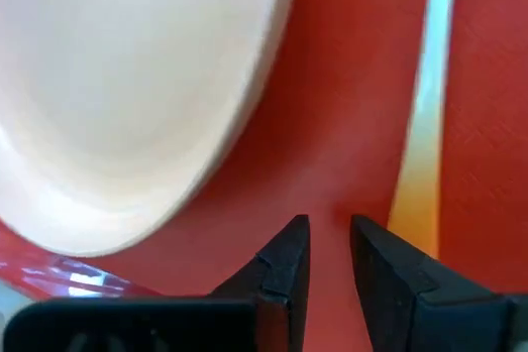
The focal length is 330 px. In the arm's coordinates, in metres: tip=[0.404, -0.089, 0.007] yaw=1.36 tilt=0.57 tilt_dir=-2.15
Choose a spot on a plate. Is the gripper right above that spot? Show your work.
Plate: pixel (119, 73)
Spot straight below the gripper: (346, 219)
Error right in the picture ≈ -0.112 m
Error up in the picture ≈ 0.057 m
Picture right, in the arm's axes = (cos(yaw), sin(yaw)) = (cos(1.36), sin(1.36)) = (0.209, 0.978)
Picture up, in the arm's axes = (-sin(yaw), cos(yaw)) = (-0.978, 0.209)
Move = error right · picture right + error up · picture up = -0.112 · (0.209, 0.978) + 0.057 · (-0.978, 0.209) = (-0.079, -0.098) m
Goal = tip + move = (0.404, -0.089) + (-0.079, -0.098) = (0.325, -0.187) m
Length of the move = √((-0.079)² + (-0.098)²) = 0.126 m
Lined up (within 0.02 m)? 0.126 ≥ 0.02, so no
